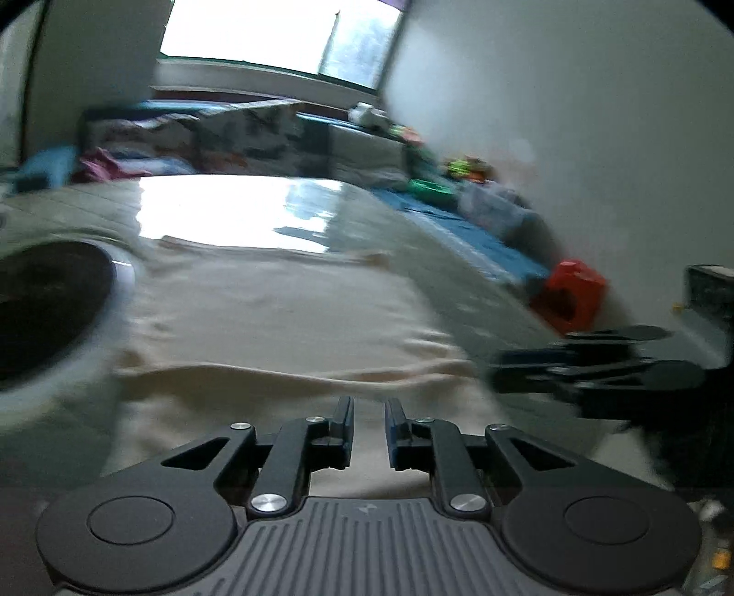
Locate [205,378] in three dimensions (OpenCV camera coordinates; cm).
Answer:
(-10.3, 3.5, 19.3)

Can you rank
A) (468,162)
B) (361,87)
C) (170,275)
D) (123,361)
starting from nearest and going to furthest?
(123,361), (170,275), (468,162), (361,87)

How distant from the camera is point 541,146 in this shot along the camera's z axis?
1.845 meters

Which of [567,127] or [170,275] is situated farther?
[567,127]

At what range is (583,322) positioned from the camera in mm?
1635

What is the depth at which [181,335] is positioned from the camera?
231 mm

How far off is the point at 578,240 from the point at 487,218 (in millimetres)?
610

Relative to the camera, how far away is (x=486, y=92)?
6.661 ft

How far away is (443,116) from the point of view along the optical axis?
7.832ft

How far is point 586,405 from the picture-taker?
155 millimetres

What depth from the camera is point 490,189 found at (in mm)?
2000

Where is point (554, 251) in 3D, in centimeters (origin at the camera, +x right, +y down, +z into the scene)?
(120.2, -45.9, 195.1)

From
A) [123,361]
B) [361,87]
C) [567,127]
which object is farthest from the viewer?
[361,87]

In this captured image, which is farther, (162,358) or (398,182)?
(398,182)

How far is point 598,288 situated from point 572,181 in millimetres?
749

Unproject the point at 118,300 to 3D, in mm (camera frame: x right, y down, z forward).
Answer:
(-231, -21, 250)

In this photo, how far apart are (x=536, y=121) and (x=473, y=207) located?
0.801m

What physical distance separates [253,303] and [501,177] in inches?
92.77

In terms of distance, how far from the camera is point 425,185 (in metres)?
2.226

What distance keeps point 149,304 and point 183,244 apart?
107mm

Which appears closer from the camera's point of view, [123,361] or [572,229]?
[123,361]

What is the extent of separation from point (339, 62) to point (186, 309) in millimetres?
3290

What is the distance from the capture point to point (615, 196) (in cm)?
154.6
